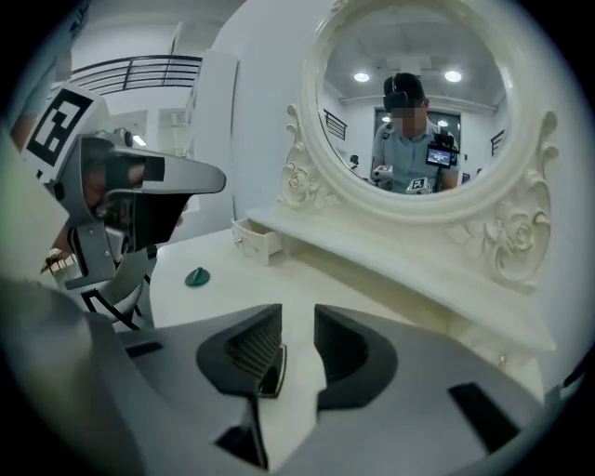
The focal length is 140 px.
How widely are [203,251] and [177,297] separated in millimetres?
171

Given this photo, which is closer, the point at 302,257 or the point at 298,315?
the point at 298,315

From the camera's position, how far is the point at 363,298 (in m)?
0.226

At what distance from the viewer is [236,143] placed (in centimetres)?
71.7

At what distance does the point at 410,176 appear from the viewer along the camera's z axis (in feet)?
0.712

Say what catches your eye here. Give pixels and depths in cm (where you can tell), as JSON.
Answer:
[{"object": "raised shelf", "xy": [391, 250], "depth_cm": 22.6}, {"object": "compact", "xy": [272, 367]}, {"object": "open drawer", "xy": [257, 236], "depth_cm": 29.2}]

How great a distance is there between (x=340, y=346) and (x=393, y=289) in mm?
244

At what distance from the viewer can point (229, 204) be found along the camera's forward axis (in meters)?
0.915

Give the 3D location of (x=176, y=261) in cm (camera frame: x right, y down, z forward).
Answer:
(-31.2, 6.7, 28.8)

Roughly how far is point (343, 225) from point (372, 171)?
5.40 inches

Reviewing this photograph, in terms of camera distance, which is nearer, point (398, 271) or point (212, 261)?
point (398, 271)

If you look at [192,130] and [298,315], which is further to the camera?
[192,130]

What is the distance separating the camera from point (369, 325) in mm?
67

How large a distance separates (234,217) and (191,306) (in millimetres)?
881

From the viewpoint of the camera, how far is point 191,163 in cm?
8.7

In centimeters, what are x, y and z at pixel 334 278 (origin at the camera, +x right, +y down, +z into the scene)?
(7.4, 8.9, 27.7)

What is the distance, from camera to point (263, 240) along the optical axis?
290 mm

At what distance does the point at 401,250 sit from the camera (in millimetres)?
224
